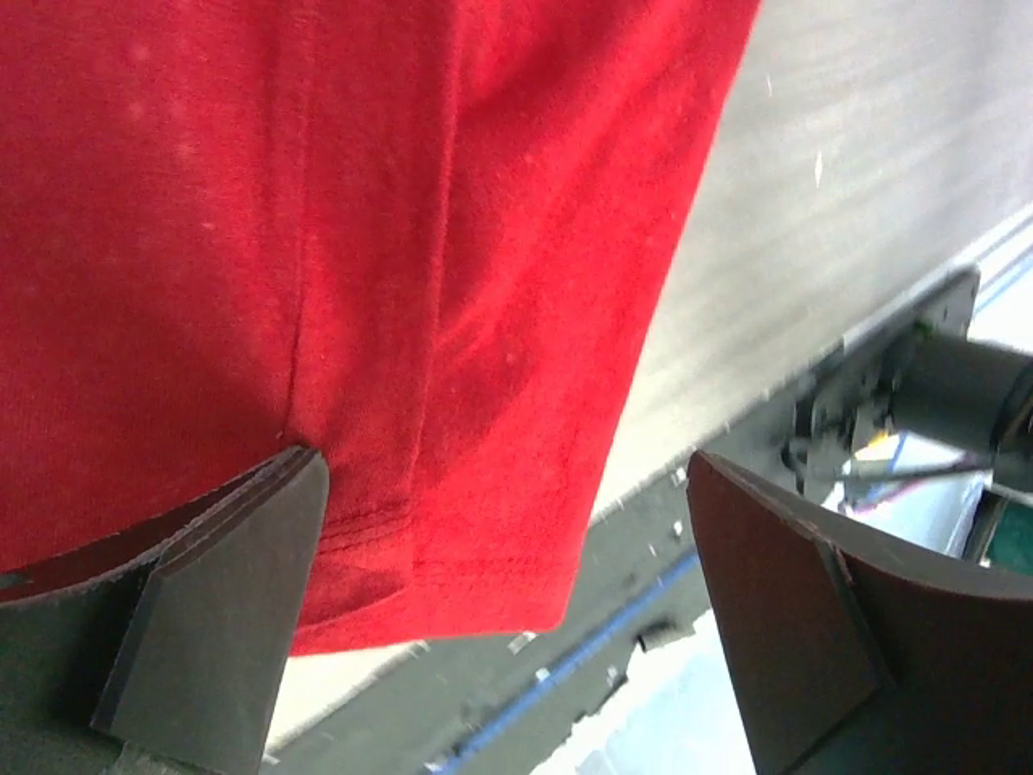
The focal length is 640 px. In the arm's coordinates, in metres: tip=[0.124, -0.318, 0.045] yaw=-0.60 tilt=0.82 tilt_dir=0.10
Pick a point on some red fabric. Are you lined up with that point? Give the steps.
Red fabric: at (372, 233)
Going straight down, the gripper lands at: (435, 427)
Offset right in the image ≈ -0.014 m
Offset up in the image ≈ 0.052 m
Image right, in the arm's axes = (cos(yaw), sin(yaw)) = (cos(-0.60), sin(-0.60)) = (0.825, -0.565)
Image up, in the arm's axes = (-sin(yaw), cos(yaw)) = (0.565, 0.825)
Move = offset right × image right + offset up × image up = -0.014 × (0.825, -0.565) + 0.052 × (0.565, 0.825) = (0.018, 0.051) m
New position = tip + move = (0.124, -0.318) + (0.018, 0.051) = (0.142, -0.267) m
Distance to move = √(0.018² + 0.051²) = 0.054 m
Lined up (within 0.02 m)? 0.054 ≥ 0.02, so no
